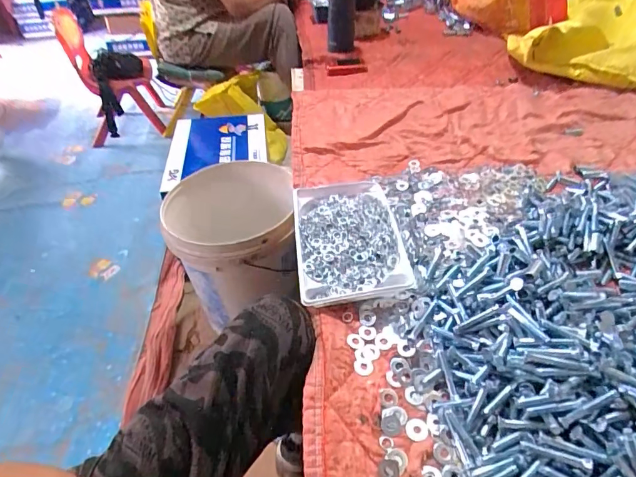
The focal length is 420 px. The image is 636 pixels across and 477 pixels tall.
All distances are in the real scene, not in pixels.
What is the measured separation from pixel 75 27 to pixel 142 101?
11.49 inches

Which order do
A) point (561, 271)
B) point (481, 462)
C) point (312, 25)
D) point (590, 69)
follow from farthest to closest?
point (312, 25)
point (590, 69)
point (561, 271)
point (481, 462)

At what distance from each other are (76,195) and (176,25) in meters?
0.628

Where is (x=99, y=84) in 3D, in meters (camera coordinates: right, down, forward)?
(-0.709, -0.498, 1.339)

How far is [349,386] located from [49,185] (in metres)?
1.320

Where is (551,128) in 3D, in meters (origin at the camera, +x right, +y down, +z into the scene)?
(0.450, -0.212, 0.802)

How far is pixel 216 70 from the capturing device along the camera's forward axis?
4.413 feet

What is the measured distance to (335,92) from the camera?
0.933 m

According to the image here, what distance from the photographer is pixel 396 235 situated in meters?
0.617

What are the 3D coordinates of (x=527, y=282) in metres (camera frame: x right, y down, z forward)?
(0.248, 0.051, 0.497)

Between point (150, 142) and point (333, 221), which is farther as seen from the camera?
point (150, 142)

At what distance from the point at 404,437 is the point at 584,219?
0.399 metres

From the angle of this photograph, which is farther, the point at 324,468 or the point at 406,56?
the point at 406,56

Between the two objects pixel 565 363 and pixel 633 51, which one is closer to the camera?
pixel 565 363

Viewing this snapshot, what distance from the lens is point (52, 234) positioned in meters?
1.237

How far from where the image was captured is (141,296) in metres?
1.140

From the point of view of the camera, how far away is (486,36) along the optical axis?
3.553 feet

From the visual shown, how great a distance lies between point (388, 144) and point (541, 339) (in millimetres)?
473

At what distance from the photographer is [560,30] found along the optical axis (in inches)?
32.68

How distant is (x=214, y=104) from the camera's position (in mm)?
1379

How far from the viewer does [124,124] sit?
1.463 meters

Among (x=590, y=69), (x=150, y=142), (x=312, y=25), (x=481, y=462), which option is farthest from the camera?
(x=150, y=142)

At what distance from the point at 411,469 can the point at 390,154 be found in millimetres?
538
